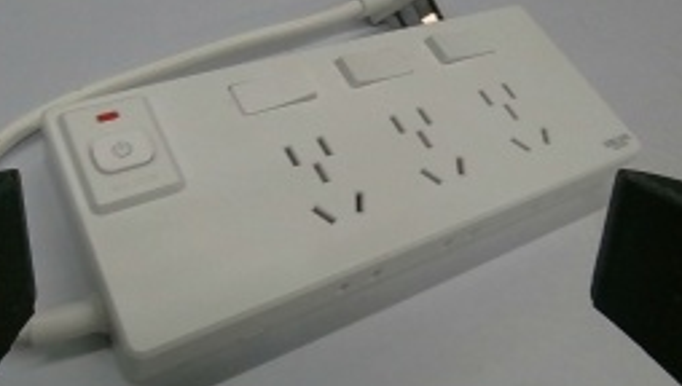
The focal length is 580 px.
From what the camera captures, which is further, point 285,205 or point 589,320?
point 589,320

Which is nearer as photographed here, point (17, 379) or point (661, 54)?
point (17, 379)

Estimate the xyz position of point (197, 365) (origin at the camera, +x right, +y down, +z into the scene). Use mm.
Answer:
(-44, 52, 172)

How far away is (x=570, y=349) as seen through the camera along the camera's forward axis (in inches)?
8.49

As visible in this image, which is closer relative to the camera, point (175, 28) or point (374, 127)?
point (374, 127)

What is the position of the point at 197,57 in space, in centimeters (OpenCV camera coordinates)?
(-5.3, -5.0, 21.1)

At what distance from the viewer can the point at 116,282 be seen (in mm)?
153

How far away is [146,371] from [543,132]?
16.6cm

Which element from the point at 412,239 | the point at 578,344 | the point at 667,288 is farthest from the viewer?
the point at 578,344

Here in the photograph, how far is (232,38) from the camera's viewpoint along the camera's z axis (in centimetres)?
21.5

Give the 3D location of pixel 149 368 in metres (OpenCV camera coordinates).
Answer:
(-0.052, 0.048, 0.154)

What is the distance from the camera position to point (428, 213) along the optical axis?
0.20m

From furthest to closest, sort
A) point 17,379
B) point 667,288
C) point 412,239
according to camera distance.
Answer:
point 412,239 → point 17,379 → point 667,288

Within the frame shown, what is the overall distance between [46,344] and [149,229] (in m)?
0.04

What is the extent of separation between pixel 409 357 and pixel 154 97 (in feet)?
0.39

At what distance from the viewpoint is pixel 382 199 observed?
193 mm

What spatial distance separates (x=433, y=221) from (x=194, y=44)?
122mm

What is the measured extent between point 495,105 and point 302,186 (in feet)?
0.29

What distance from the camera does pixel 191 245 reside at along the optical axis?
0.540ft

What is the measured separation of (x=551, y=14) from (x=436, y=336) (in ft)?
0.65

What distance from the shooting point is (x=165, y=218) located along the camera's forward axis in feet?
0.55

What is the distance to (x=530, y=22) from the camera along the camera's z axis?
26.5 cm

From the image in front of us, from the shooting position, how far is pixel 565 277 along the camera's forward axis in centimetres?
23.2
